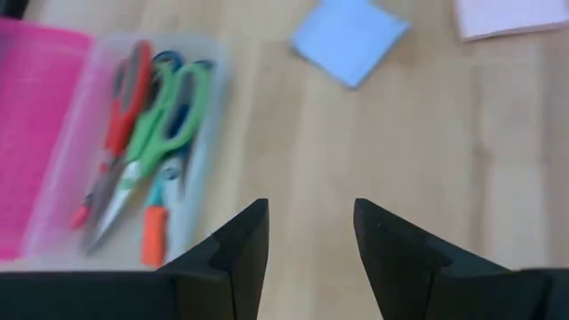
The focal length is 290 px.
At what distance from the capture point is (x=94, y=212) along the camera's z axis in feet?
0.836

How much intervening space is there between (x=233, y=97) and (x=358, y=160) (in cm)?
12.9

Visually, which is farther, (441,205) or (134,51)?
(134,51)

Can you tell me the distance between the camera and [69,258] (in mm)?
247

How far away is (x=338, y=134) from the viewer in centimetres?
24.6

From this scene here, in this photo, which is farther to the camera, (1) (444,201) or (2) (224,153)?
(2) (224,153)

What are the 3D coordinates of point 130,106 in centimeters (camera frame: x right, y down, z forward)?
(-13.0, -4.7, 23.8)

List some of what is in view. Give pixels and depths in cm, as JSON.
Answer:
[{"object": "scissors", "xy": [146, 116], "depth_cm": 24.1}]

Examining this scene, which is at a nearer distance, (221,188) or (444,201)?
(444,201)

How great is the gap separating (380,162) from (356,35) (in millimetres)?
118

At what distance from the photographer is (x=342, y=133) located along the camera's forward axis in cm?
24.5

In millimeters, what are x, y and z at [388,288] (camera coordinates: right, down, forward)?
(28, 35, 80)

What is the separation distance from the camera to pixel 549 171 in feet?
0.697

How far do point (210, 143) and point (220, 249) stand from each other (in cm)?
19.9

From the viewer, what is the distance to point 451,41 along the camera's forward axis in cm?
24.7

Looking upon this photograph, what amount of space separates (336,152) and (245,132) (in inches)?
3.26

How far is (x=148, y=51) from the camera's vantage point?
24.3 cm

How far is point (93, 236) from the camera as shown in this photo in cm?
25.2
